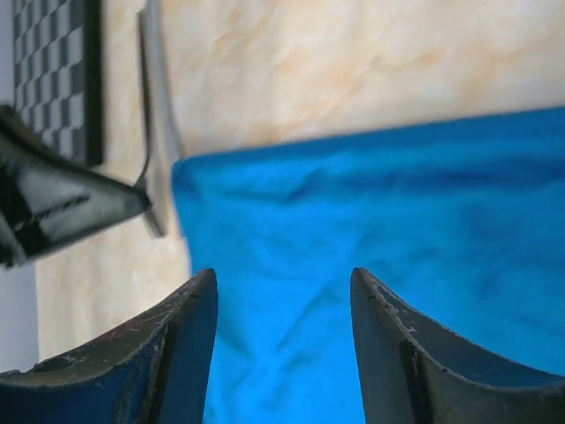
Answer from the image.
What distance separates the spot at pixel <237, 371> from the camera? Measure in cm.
35.3

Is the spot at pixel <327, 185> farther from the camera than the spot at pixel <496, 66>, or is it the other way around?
spot at pixel <327, 185>

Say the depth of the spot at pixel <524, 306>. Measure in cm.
19.3

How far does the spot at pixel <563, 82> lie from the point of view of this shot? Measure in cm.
17.9

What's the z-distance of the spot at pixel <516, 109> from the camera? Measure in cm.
19.3

